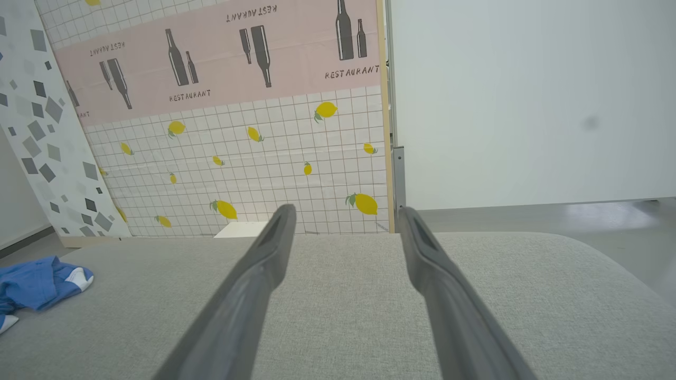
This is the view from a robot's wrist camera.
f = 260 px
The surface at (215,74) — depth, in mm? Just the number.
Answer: 895
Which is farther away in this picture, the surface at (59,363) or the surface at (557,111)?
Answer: surface at (557,111)
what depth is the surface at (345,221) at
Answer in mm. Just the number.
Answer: 1019
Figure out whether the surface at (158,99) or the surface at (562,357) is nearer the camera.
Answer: surface at (562,357)
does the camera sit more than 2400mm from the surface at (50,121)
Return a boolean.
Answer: False
